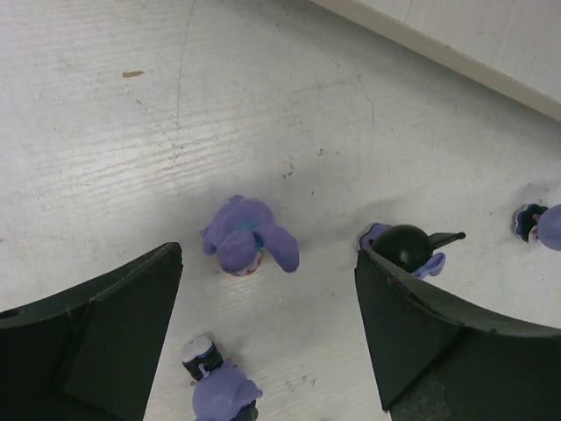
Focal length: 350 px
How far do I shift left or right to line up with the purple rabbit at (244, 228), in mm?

left 12 mm

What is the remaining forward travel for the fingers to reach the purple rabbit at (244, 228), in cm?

around 1.8 cm

